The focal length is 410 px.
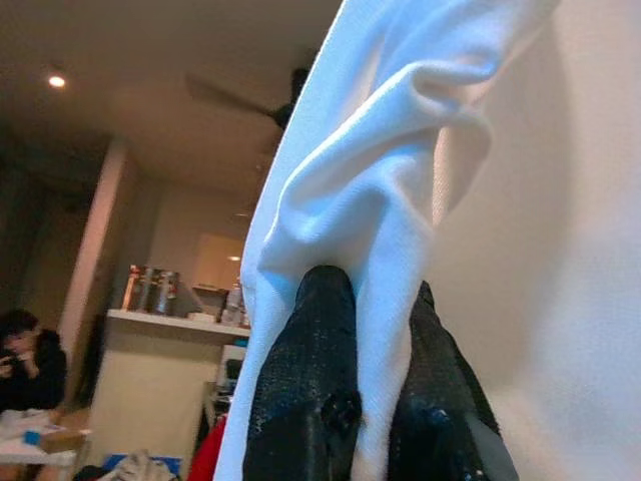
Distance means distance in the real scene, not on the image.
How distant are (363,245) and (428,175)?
1.8cm

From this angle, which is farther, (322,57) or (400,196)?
(322,57)

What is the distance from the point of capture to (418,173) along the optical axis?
69mm

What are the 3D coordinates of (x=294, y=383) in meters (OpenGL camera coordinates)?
(-0.003, -0.020, -0.055)

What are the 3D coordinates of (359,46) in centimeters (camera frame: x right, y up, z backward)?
(1.0, 5.0, -10.5)

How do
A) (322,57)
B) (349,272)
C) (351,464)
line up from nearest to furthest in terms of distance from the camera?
(351,464)
(349,272)
(322,57)

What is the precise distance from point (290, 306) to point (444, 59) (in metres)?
0.06

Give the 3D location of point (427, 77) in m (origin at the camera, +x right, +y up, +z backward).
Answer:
(0.018, 0.027, -0.068)

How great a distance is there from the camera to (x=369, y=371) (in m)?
0.06

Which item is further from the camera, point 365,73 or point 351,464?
point 365,73

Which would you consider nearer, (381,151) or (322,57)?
(381,151)

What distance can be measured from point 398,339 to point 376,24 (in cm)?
7.5

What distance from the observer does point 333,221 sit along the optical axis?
0.08 meters

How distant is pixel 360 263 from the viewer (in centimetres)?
7.9

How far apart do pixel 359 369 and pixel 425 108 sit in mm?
44

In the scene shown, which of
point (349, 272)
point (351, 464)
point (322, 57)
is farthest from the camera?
point (322, 57)

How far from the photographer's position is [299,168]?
0.09 meters

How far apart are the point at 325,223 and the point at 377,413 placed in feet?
0.12

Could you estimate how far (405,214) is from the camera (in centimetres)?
6.5

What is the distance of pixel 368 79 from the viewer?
0.10 meters

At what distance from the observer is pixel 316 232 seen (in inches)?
3.30

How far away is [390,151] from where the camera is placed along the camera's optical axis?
0.233 ft
